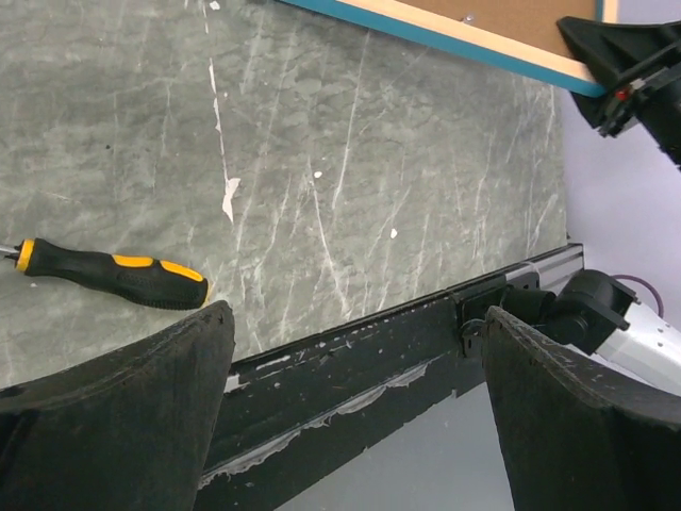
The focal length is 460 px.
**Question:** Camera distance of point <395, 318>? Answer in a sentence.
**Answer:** I'd estimate 45.9 cm.

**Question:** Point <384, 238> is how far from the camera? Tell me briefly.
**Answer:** Looks like 44.9 cm.

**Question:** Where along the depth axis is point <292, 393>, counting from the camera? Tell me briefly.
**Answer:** Looks like 37.9 cm.

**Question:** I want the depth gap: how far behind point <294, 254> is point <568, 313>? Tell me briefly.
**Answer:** by 10.0 cm

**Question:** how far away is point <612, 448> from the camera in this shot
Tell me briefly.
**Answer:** Somewhere near 6.4 cm.

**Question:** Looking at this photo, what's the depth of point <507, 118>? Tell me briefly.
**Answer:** Somewhere near 59.9 cm.

